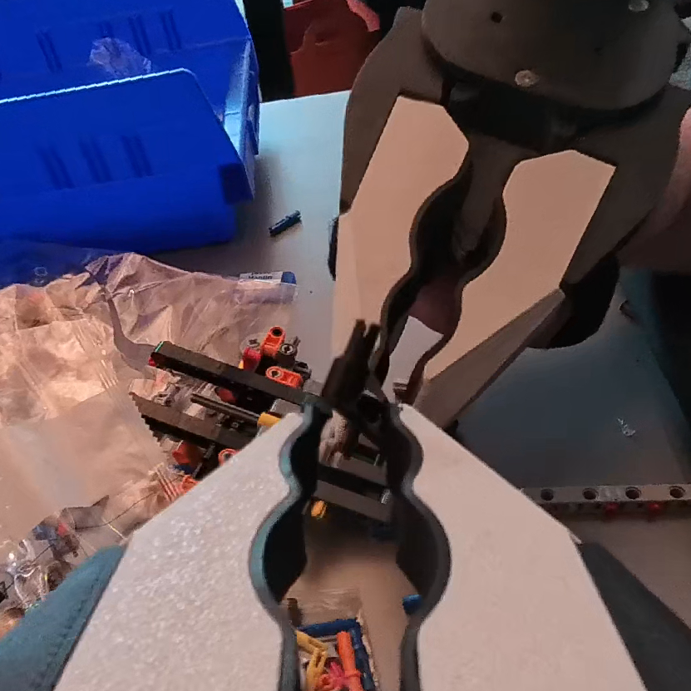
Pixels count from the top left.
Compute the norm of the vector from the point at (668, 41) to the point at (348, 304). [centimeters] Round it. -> Approx. 12 centimeters.
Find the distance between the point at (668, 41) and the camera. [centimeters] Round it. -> Approx. 21 centimeters.
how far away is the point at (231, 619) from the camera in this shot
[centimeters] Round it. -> Approx. 8 centimeters.
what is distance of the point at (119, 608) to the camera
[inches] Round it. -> Approx. 3 inches.
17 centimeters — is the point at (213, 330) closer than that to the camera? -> No.
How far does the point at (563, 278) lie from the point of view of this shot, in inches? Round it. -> Approx. 7 inches.
